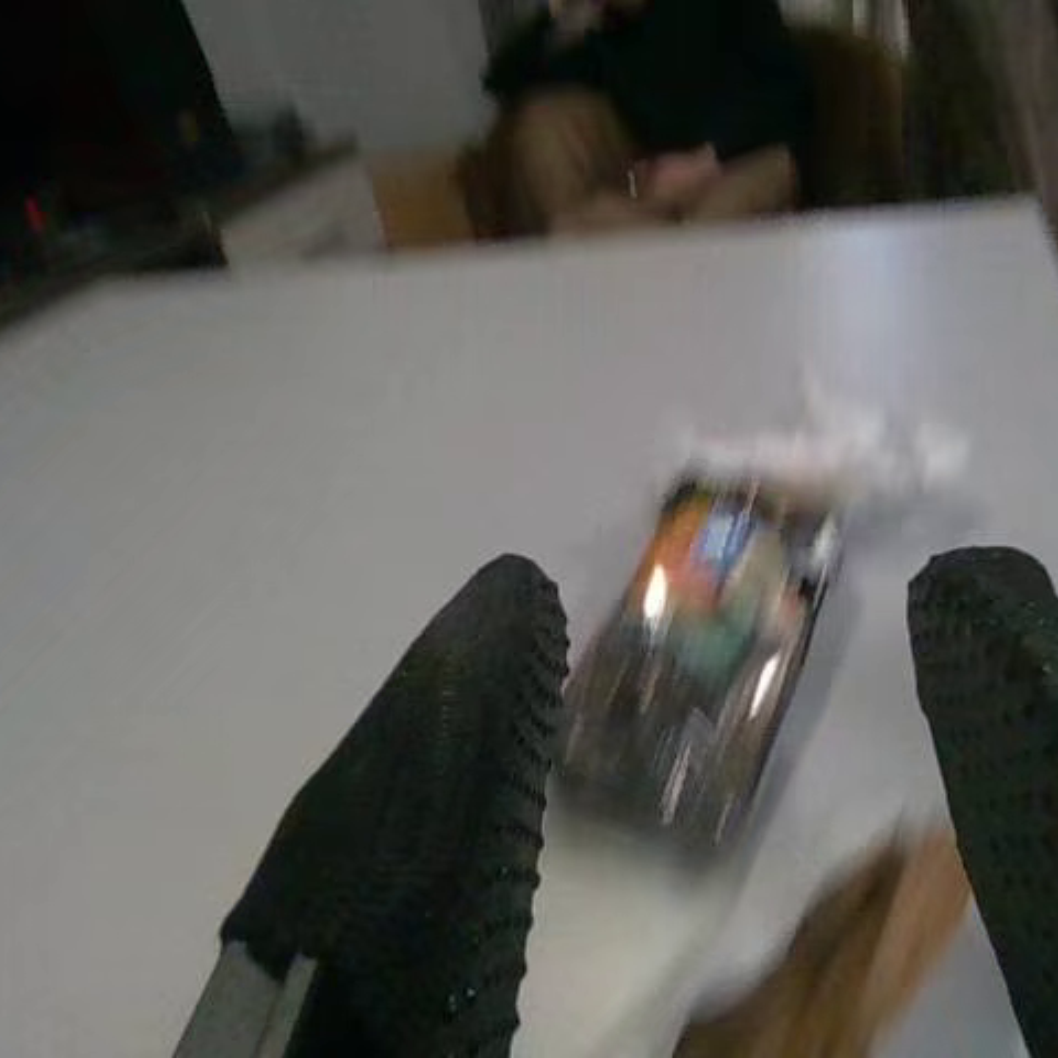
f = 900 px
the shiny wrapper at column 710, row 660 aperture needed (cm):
5.1
